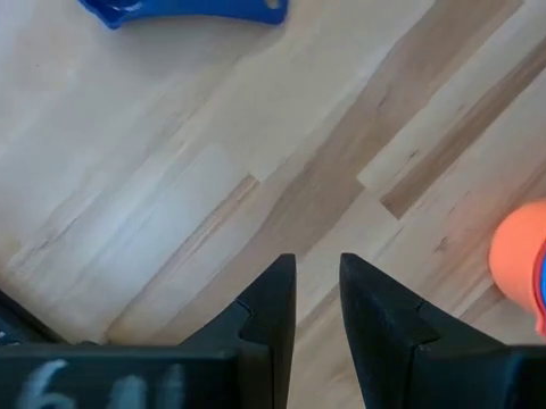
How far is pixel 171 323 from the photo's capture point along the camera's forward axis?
0.263m

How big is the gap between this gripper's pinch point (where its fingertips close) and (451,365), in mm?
62

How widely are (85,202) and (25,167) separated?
0.144ft

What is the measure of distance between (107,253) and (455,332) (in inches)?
9.53

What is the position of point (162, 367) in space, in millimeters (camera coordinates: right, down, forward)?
(-11, 16, 36)

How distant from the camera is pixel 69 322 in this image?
260 millimetres

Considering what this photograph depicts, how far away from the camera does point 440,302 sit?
268mm

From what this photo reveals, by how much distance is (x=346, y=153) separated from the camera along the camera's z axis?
25.3cm

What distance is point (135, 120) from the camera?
0.245 meters

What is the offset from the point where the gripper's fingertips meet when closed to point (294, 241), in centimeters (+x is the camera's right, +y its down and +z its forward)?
(0.0, 0.6, 15.0)

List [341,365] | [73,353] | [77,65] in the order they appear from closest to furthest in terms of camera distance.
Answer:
1. [73,353]
2. [77,65]
3. [341,365]

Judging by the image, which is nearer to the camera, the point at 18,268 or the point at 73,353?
the point at 73,353

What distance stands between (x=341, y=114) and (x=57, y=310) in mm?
238

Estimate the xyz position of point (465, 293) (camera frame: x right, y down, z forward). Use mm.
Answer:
(144, 67, 268)

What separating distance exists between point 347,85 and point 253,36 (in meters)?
0.070

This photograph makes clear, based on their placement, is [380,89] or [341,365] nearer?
[380,89]

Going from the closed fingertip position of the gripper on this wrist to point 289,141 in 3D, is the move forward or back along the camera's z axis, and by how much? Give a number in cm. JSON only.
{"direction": "forward", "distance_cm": 14.1}

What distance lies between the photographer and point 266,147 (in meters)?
0.250

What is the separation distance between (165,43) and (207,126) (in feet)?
0.192

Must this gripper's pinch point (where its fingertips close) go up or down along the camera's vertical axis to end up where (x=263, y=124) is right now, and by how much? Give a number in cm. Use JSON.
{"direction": "up", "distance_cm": 7.4}

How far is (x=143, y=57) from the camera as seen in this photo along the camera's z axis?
24.1cm

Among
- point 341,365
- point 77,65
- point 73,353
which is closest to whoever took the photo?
point 73,353

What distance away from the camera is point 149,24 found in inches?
9.38

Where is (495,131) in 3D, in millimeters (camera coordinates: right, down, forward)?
(158, -52, 254)

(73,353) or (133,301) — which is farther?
(133,301)

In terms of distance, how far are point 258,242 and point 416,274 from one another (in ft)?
0.387

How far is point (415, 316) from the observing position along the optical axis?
0.220ft
